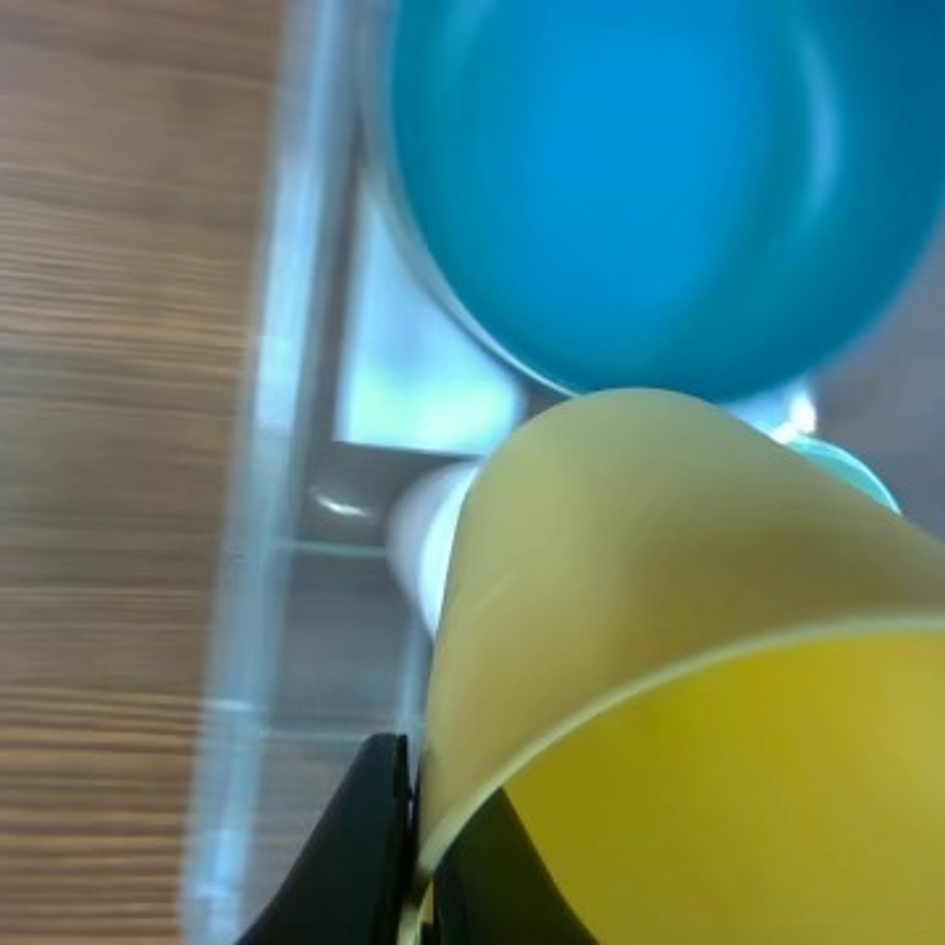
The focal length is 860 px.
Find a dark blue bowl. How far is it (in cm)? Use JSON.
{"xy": [675, 158], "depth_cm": 34.1}
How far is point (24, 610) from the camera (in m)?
0.302
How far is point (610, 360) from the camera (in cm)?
33.6
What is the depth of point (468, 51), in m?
0.318
